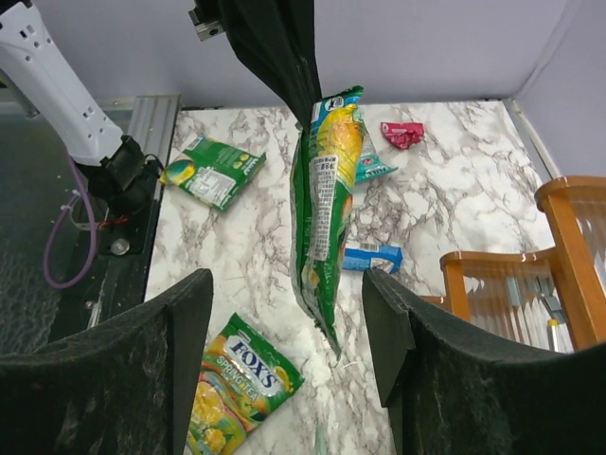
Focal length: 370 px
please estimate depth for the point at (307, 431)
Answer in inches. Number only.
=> 18.6
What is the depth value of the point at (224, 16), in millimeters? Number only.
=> 218
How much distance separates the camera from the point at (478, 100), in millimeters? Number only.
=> 828
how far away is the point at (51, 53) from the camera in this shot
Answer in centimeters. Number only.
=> 42.2
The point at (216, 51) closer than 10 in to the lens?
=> no
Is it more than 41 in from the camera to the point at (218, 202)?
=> no
